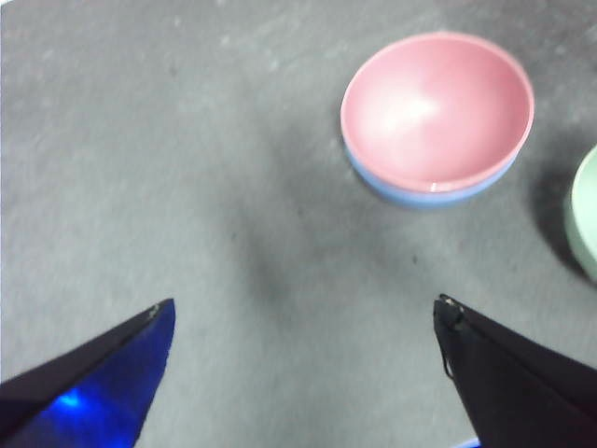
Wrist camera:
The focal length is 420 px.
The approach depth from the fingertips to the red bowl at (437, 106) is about 325 mm.
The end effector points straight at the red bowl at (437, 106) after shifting 133 mm to the right and 33 mm up.
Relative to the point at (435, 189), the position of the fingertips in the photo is lower.
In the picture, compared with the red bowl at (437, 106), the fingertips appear lower.
